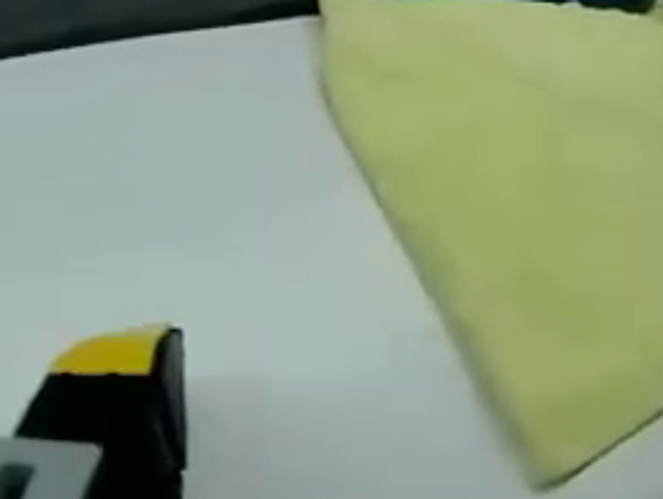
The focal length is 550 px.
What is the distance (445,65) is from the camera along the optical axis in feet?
0.835

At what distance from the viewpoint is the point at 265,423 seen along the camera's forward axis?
0.150 m

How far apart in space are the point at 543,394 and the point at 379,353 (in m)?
0.056

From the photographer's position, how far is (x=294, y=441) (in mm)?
149

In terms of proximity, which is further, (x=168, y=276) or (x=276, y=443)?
(x=168, y=276)

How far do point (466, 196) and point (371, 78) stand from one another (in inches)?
2.85

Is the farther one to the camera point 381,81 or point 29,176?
point 381,81

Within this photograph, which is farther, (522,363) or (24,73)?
(24,73)

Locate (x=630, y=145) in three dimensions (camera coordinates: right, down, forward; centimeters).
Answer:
(15.7, -5.0, 25.2)

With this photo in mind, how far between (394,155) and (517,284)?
0.071 m

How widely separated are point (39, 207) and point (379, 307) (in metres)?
0.120

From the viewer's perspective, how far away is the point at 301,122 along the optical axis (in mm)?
218

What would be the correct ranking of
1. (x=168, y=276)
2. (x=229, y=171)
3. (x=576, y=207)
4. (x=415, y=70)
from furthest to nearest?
(x=415, y=70)
(x=576, y=207)
(x=229, y=171)
(x=168, y=276)

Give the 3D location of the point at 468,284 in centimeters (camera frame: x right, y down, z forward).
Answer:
(4.8, 1.3, 18.8)

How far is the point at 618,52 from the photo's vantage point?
0.309 metres

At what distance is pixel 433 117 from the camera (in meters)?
0.232

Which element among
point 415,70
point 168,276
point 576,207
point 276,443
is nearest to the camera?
point 276,443

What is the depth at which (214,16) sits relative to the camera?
0.241 metres

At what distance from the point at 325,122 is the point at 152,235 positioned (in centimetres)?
8.8

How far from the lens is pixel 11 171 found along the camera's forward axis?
173mm

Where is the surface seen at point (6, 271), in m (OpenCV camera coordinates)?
(-0.106, 0.014, 0.154)

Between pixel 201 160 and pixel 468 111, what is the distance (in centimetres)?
12.4

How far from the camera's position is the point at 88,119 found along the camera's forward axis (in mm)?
194
